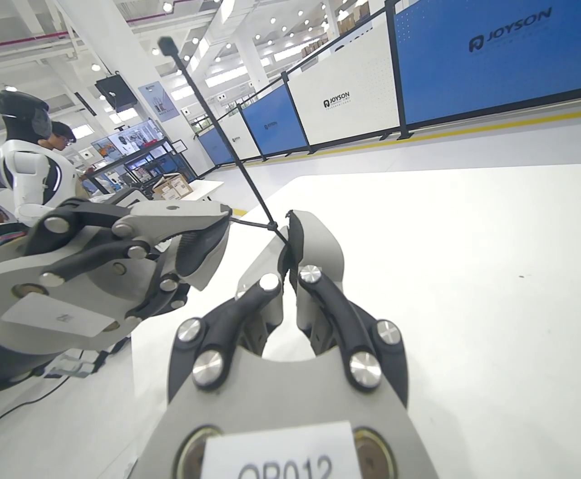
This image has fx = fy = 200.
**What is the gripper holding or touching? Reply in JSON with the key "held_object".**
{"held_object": "thin black cable tie"}

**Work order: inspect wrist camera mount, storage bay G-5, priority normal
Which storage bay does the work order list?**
The work order lists storage bay G-5.

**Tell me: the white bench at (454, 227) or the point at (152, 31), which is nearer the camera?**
The white bench at (454, 227)

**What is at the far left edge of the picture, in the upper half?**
It is a white and black humanoid robot.

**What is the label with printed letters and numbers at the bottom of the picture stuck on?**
On the gripper's grey body

